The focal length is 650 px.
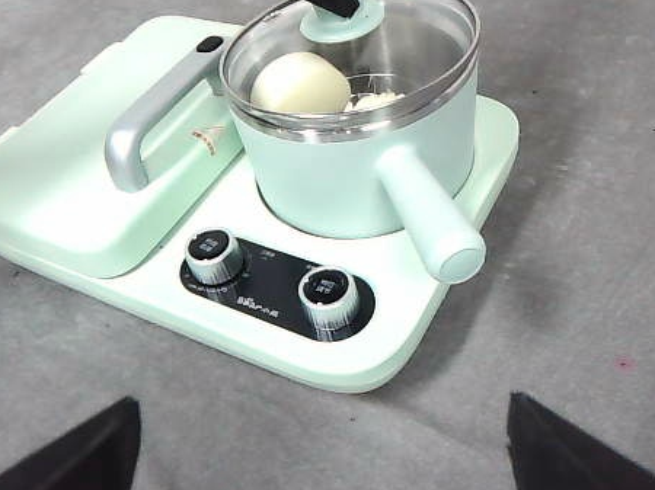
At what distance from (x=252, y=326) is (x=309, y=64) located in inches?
6.76

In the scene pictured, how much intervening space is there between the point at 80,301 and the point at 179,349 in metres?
0.102

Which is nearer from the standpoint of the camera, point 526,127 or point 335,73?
point 335,73

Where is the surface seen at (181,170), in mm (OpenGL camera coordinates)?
(-99, 51, -447)

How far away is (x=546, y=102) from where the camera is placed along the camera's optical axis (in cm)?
56.0

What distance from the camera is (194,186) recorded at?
45.6cm

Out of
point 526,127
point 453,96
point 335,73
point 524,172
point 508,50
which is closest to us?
point 453,96

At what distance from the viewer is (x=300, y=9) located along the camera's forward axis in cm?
42.8

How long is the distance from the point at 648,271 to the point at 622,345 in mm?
63

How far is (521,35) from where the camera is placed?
2.069 ft

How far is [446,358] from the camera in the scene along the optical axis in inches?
16.20

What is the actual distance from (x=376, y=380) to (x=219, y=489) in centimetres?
11.3

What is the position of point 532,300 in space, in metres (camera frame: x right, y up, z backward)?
(0.134, -0.036, -0.431)

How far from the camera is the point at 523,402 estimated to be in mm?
117

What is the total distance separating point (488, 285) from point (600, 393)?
9.9 cm

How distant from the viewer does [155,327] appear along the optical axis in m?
0.467

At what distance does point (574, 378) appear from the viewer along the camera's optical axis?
1.273 feet

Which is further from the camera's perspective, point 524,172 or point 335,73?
point 524,172

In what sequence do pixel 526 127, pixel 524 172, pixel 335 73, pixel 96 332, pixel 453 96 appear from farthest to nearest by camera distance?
pixel 526 127 → pixel 524 172 → pixel 96 332 → pixel 335 73 → pixel 453 96

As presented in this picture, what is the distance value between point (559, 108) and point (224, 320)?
0.341 m

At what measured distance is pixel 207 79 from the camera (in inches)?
18.07

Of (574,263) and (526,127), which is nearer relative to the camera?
(574,263)

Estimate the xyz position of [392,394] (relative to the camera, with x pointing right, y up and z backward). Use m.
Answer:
(0.040, -0.092, -0.401)
